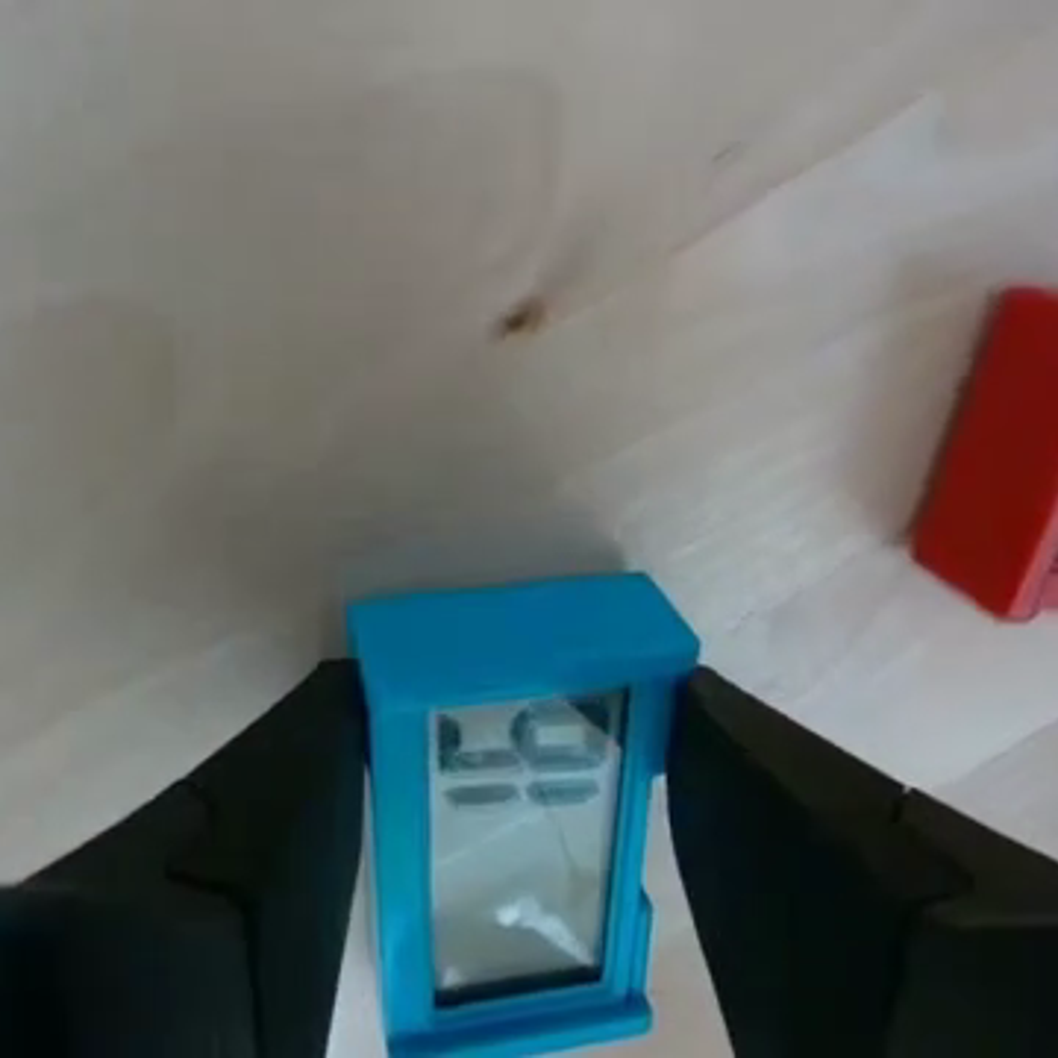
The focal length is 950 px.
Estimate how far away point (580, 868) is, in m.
0.112
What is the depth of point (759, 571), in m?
0.116
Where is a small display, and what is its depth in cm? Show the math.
Location: (524, 753)
Edge pixels: (433, 847), (612, 847)
Size in pixels = 612 - 433 = 179 px
Real size ≈ 2.1 cm
Depth = focal length * real size / size in pixels = 950 * 2.1 / 179 = 11.1 cm
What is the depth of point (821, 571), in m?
0.118
